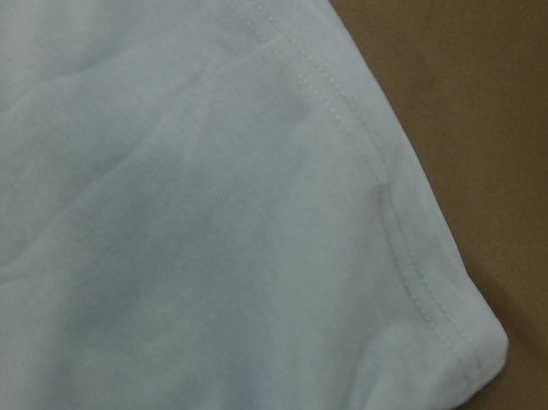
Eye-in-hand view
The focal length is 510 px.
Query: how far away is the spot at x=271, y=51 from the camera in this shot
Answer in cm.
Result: about 17.9 cm
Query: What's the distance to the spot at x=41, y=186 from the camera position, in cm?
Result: about 17.7 cm
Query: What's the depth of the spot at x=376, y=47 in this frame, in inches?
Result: about 6.8 in
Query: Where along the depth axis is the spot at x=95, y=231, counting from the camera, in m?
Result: about 0.174 m
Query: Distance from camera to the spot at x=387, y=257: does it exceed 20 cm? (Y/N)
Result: N
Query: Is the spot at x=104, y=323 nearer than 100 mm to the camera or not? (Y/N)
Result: N
